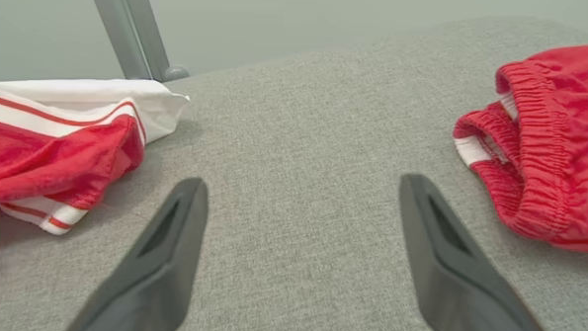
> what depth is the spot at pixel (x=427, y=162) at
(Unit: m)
0.270 m
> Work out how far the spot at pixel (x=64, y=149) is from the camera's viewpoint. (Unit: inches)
10.4 in
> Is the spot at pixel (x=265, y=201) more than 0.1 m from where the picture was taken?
Yes
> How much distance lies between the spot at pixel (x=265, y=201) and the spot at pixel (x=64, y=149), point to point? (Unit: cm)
11.5 cm
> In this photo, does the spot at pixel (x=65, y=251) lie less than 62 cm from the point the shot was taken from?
Yes
